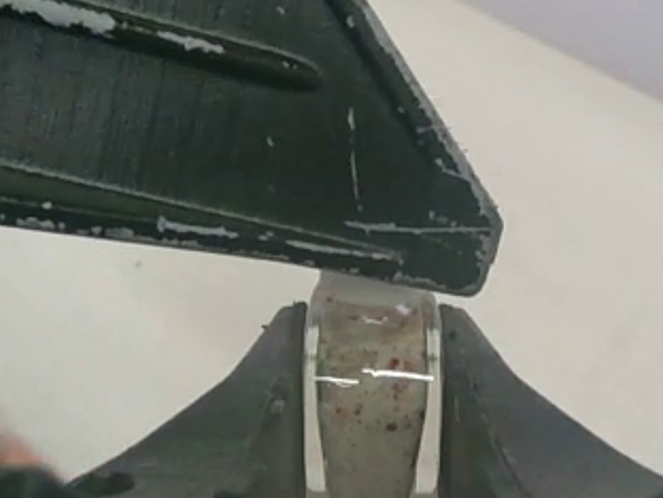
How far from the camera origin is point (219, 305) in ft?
1.882

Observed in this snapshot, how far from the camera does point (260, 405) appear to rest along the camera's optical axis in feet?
0.321

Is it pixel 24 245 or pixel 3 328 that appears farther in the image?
pixel 24 245

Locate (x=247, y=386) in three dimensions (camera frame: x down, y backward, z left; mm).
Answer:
(17, -105, 10)

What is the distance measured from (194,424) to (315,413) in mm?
31

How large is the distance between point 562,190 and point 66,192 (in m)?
0.604

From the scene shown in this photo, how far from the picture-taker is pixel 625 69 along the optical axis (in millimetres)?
743

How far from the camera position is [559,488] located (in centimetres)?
7.1

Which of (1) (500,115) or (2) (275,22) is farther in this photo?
(1) (500,115)

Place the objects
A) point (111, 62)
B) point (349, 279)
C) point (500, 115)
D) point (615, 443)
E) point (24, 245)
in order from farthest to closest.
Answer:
point (500, 115) → point (24, 245) → point (615, 443) → point (349, 279) → point (111, 62)

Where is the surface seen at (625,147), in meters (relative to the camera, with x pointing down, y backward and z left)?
(-0.087, -0.700, -0.254)

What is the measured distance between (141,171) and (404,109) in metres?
0.035

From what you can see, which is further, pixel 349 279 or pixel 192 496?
pixel 349 279

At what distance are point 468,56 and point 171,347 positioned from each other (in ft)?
1.307

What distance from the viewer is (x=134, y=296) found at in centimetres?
57.3

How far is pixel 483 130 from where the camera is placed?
0.701m

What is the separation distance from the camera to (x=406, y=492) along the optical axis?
12.4 centimetres

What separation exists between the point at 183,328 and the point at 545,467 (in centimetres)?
49.7

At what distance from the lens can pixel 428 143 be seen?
113 millimetres

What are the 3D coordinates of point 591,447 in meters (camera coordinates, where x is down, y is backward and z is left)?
(0.020, -0.084, -0.027)

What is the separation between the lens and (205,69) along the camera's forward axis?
4.13 inches

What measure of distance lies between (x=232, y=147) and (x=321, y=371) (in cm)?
3.5

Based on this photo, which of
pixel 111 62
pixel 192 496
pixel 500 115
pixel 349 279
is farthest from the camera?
pixel 500 115
